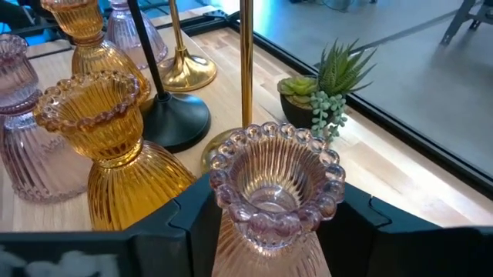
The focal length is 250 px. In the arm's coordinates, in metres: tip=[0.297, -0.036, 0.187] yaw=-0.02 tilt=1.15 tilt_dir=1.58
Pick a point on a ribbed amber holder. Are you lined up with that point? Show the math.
Ribbed amber holder: at (86, 108)
Where the gripper would land if lowered vertically: (269, 179)
Gap right in the image ≈ -0.077 m
Gap up in the image ≈ 0.018 m
Image right, in the arm's axes = (cos(yaw), sin(yaw)) = (cos(-0.02), sin(-0.02)) = (1.000, -0.020)
Image up, in the arm's axes = (-sin(yaw), cos(yaw)) = (0.020, 1.000)
Move = gap right × image right + gap up × image up = -0.077 × (1.000, -0.020) + 0.018 × (0.020, 1.000) = (-0.077, 0.020) m
Target = tip + move = (0.297, -0.036) + (-0.077, 0.020) = (0.220, -0.016) m
Length of the move = √((-0.077)² + 0.020²) = 0.080 m
Lined up (within 0.02 m)? 0.080 ≥ 0.02, so no
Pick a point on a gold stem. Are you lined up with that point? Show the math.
Gold stem: at (247, 110)
Where the gripper would land if lowered vertically: (269, 179)
Gap right in the image ≈ -0.010 m
Gap up in the image ≈ 0.052 m
Image right, in the arm's axes = (cos(yaw), sin(yaw)) = (cos(-0.02), sin(-0.02)) = (1.000, -0.020)
Image up, in the arm's axes = (-sin(yaw), cos(yaw)) = (0.020, 1.000)
Move = gap right × image right + gap up × image up = -0.010 × (1.000, -0.020) + 0.052 × (0.020, 1.000) = (-0.009, 0.052) m
Target = tip + move = (0.297, -0.036) + (-0.009, 0.052) = (0.288, 0.016) m
Length of the move = √((-0.009)² + 0.052²) = 0.053 m
Lined up (within 0.02 m)? 0.053 ≥ 0.02, so no
